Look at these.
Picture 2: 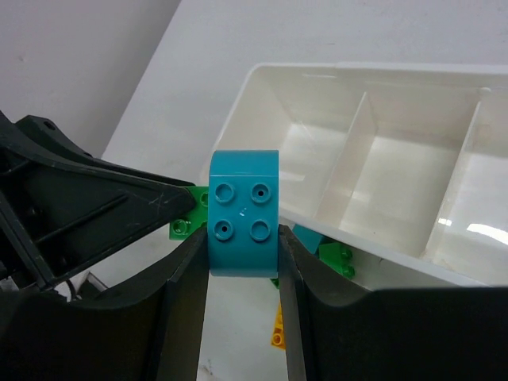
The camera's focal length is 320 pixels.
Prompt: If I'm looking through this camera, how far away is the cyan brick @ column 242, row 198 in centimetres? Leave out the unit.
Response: 13.7

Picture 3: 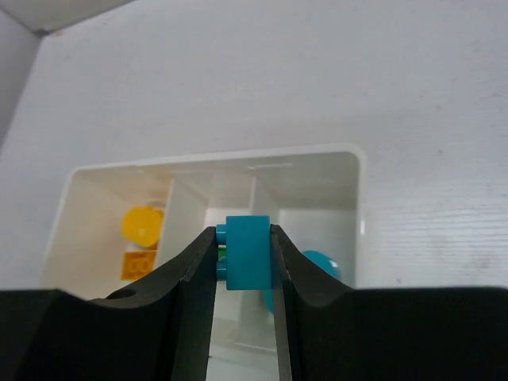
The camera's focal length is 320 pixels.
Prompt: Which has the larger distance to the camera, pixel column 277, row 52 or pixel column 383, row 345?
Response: pixel column 277, row 52

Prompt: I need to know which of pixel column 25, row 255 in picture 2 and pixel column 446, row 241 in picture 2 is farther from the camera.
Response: pixel column 446, row 241 in picture 2

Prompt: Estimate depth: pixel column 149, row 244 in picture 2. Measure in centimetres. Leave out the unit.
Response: 45.1

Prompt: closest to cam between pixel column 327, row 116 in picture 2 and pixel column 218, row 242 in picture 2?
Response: pixel column 218, row 242 in picture 2

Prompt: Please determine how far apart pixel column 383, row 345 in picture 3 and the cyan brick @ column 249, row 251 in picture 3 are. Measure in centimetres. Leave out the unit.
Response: 10.4

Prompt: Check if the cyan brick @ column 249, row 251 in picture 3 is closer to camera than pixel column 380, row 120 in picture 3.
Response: yep

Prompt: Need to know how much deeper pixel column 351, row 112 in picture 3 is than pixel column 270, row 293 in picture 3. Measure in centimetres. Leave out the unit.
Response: 6.6

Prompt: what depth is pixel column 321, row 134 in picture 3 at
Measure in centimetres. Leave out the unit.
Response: 32.2

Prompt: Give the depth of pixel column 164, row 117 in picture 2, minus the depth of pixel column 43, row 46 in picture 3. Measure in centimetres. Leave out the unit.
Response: -12.3

